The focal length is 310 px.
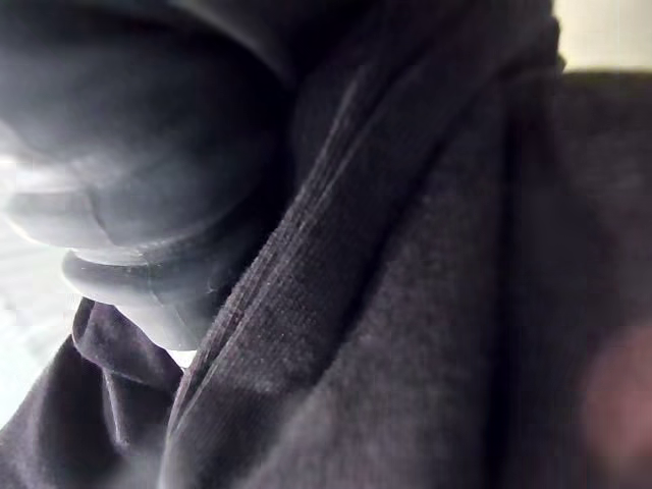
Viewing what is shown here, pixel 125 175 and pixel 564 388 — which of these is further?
pixel 125 175

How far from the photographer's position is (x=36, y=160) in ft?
0.205

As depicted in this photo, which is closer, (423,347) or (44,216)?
(423,347)

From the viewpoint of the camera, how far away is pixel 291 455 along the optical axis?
64 millimetres

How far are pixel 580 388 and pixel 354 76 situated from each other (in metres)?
0.054

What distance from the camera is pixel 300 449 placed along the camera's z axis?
2.49 inches

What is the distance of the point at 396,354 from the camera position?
0.157 ft

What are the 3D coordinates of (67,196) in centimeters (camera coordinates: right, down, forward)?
(-5.5, -1.3, 6.8)

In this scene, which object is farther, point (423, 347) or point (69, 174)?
point (69, 174)

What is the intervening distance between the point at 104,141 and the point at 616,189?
9.3 cm

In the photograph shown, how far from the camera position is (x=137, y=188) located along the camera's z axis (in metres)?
0.070

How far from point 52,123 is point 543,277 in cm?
8.5

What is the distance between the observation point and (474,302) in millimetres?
46

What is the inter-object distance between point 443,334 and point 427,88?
0.129ft

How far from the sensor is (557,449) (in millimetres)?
39

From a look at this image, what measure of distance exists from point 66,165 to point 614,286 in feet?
0.330

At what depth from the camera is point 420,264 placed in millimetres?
51

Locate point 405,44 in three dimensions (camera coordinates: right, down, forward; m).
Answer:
(0.014, -0.034, 0.049)

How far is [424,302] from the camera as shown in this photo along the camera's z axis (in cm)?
4.8

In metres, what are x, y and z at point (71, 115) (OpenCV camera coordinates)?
(-0.041, -0.024, 0.051)
